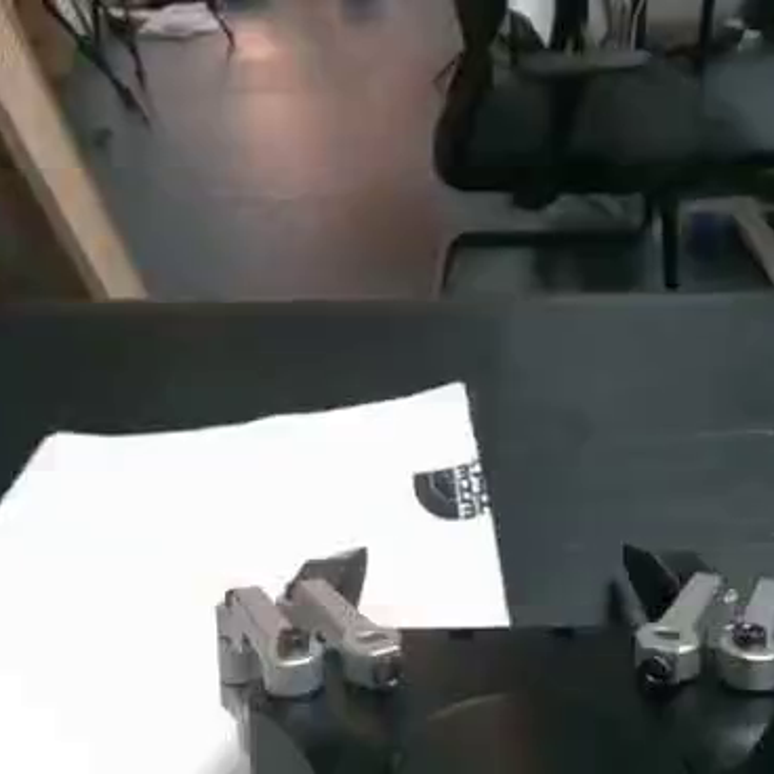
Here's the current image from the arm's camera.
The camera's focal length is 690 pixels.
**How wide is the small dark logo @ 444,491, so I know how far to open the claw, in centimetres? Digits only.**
2.5

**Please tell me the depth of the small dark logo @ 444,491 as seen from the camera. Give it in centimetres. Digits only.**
26.0

